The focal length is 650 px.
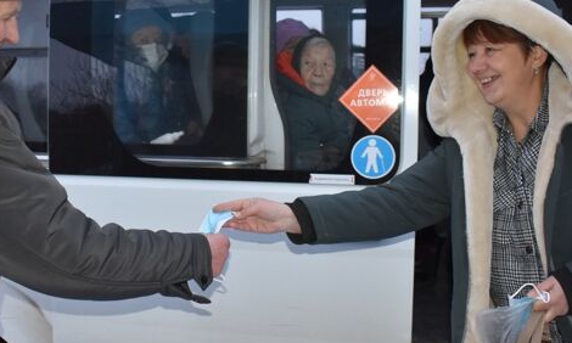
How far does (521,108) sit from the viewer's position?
5.94ft

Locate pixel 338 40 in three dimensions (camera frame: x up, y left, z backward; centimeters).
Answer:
(47, -19, -236)

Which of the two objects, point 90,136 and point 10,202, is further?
point 90,136

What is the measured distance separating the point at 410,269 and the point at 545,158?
76cm

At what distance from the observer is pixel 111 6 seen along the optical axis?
2434mm

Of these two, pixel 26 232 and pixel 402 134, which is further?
pixel 402 134

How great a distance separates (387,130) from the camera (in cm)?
233

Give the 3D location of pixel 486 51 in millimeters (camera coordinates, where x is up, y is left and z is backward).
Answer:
(323, -535, -1784)

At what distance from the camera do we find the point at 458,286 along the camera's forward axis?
193cm

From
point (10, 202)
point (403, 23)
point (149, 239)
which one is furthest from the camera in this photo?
point (403, 23)

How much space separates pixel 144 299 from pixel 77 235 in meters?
1.14

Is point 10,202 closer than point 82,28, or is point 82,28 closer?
point 10,202

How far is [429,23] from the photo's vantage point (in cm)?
360

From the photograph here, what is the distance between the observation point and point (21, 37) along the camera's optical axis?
2564 millimetres

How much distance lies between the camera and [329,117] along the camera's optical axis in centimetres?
239

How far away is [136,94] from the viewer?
248 cm

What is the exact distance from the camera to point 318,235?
1976 mm

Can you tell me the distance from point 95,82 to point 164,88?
0.88 ft

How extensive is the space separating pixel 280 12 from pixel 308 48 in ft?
0.55

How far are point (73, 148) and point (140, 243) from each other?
112cm

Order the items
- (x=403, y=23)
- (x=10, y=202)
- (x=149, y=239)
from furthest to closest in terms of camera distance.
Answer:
(x=403, y=23) > (x=149, y=239) > (x=10, y=202)

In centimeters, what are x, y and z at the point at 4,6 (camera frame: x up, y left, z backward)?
(37, 64, -142)

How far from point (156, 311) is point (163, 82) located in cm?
88
